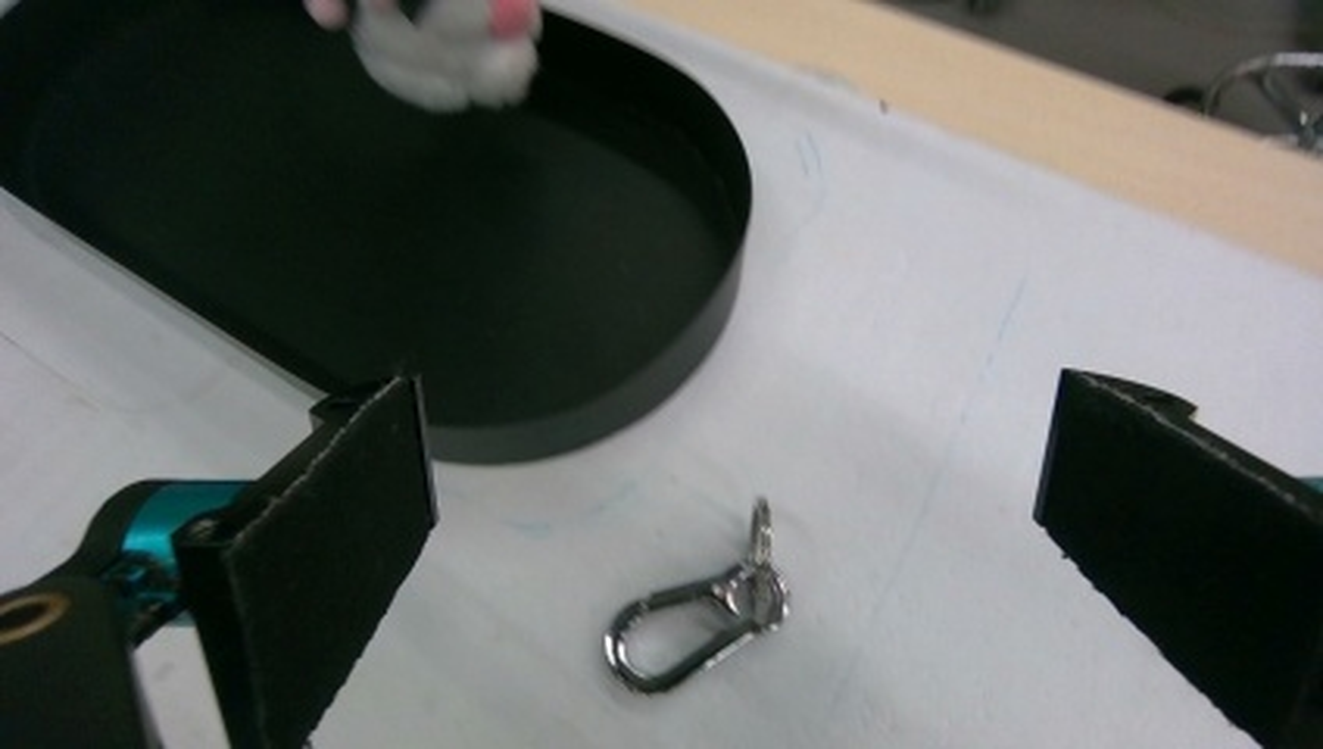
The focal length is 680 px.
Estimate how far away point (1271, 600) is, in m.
0.062
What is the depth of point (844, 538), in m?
0.184
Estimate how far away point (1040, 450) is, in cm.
19.3
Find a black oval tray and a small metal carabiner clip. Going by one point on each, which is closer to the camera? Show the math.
Black oval tray: pixel (494, 251), depth ~ 23.1 cm
Small metal carabiner clip: pixel (747, 591), depth ~ 17.2 cm
Depths: 17.2 < 23.1
Closer: small metal carabiner clip
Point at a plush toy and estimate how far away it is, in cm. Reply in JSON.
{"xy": [447, 54], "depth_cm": 19.7}
